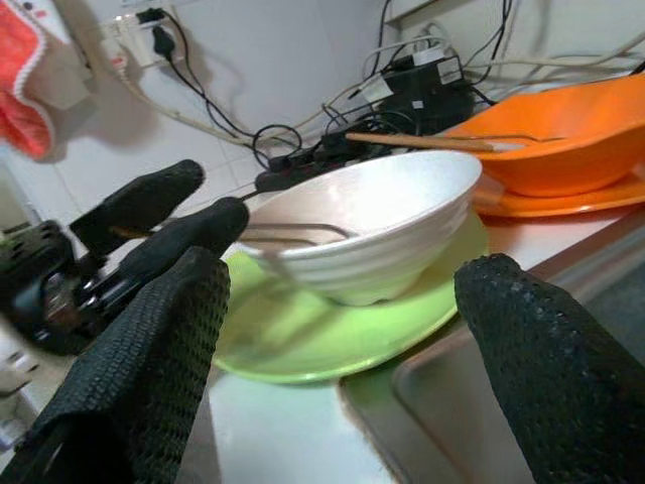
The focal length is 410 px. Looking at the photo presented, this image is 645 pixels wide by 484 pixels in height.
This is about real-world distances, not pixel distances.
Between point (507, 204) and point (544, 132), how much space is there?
0.128 metres

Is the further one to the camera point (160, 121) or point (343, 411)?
point (160, 121)

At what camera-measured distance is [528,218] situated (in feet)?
0.996

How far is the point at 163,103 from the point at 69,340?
25.34 inches

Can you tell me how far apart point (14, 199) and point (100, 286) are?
2.305 ft

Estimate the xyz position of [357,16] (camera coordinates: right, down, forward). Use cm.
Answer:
(7.0, -44.1, 80.5)

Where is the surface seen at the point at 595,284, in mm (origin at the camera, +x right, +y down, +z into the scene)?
(151, 26, 222)

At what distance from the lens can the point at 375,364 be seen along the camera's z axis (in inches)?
7.47

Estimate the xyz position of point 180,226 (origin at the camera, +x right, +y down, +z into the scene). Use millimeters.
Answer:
(-61, -5, 175)

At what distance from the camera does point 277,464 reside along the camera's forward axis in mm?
174

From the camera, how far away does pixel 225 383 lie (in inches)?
9.20

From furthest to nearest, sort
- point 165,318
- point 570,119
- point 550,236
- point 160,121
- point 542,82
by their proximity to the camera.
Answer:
point 160,121 → point 542,82 → point 570,119 → point 550,236 → point 165,318

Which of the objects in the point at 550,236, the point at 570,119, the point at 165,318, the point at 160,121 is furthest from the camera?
the point at 160,121

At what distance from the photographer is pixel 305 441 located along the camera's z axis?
0.180 metres

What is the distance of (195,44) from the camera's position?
71.0 centimetres

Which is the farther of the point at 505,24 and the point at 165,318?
the point at 505,24

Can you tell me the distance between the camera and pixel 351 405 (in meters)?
0.188

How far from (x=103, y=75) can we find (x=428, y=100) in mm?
546

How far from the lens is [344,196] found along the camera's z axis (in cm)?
31.9

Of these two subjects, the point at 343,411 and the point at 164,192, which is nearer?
the point at 343,411

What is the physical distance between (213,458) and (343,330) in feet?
0.295

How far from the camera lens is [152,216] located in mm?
232

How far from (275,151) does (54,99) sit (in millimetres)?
375
